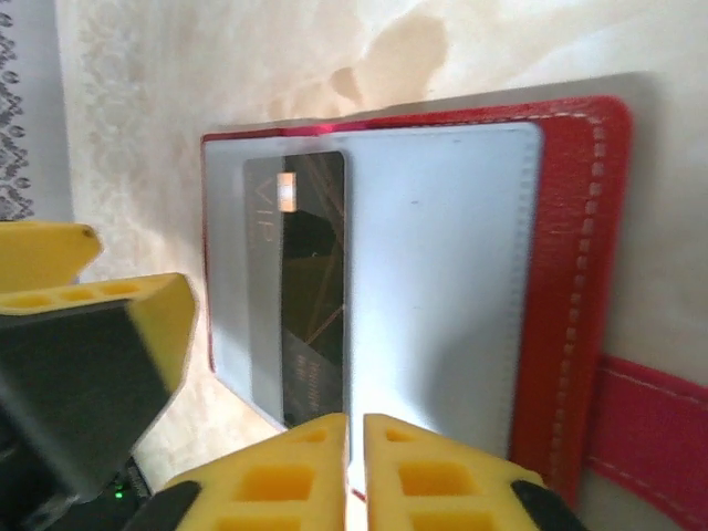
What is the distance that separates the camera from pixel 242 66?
0.160 meters

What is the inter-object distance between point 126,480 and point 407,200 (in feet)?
1.263

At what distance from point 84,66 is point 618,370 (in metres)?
0.455

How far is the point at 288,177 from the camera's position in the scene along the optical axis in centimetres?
13.3

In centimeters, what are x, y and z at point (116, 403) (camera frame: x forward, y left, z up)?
(12.2, 6.7, -3.8)

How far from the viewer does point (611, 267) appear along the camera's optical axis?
0.071m

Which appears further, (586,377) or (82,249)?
(82,249)

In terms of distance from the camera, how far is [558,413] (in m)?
0.078

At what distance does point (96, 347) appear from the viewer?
11.5 centimetres

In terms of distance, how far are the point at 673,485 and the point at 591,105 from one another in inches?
2.41

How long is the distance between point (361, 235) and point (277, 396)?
0.258 feet

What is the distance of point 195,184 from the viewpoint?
20.6 centimetres

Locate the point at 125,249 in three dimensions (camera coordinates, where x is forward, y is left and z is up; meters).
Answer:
(0.327, 0.173, 0.016)

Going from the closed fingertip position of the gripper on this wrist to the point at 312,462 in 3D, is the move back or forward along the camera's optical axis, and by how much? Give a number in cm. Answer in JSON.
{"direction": "back", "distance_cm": 2.3}

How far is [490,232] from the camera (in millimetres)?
83

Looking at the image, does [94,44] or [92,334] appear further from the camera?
[94,44]

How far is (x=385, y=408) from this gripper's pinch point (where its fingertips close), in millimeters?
18

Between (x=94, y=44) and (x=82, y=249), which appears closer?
(x=82, y=249)

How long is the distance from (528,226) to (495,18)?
0.134ft

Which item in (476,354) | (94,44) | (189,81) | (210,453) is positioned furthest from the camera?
(94,44)

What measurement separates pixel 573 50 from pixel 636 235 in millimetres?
33

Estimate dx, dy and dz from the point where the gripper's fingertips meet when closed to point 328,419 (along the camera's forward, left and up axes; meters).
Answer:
(-0.008, 0.006, 0.006)

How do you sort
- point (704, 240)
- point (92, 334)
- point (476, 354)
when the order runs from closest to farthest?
point (704, 240) < point (476, 354) < point (92, 334)

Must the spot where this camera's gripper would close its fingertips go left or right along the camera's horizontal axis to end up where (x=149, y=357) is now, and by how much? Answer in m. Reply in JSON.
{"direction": "left", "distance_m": 0.061}

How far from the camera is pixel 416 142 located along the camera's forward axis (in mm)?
93

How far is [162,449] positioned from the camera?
0.303m

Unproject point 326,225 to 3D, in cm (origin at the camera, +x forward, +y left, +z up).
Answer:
(12.0, 0.7, 1.2)
